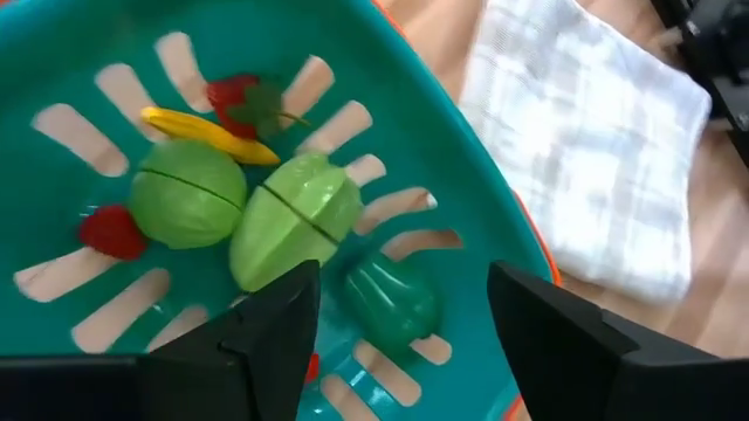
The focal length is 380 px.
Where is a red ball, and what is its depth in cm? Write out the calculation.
Pixel: (111, 232)
Edges: (94, 210), (127, 260)
Apparent span = √((127 - 94)² + (260 - 210)²) = 60 px
Real span ≈ 2.7 cm
Depth = focal length × real span / apparent span = 380 × 2.7 / 60 = 17.1 cm
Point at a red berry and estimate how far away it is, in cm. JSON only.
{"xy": [240, 99], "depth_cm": 18.5}
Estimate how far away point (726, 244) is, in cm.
39.2
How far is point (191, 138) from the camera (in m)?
0.183
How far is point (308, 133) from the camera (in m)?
0.209
